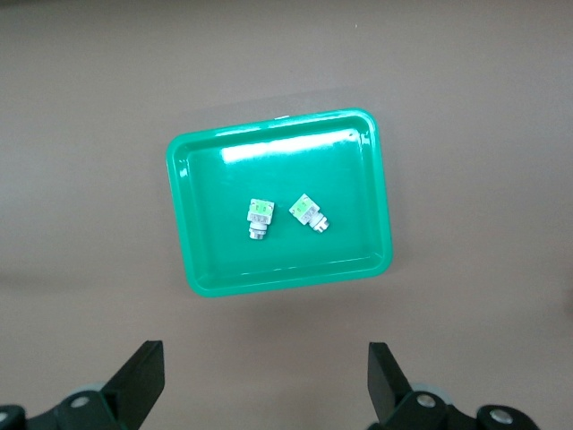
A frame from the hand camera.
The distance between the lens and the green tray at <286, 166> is 56.7 cm.
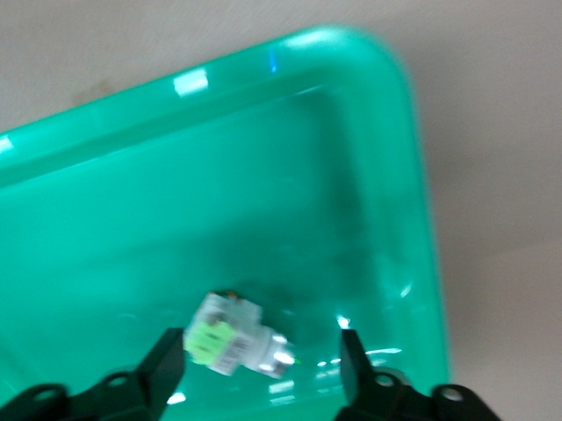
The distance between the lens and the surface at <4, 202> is 19.7 cm.
